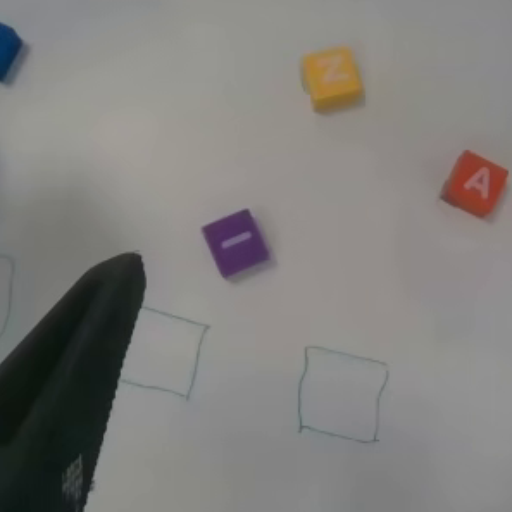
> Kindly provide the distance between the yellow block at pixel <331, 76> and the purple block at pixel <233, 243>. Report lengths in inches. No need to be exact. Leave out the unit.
5
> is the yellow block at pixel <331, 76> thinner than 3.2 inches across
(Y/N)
Y
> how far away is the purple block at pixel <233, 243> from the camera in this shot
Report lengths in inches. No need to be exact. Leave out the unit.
13
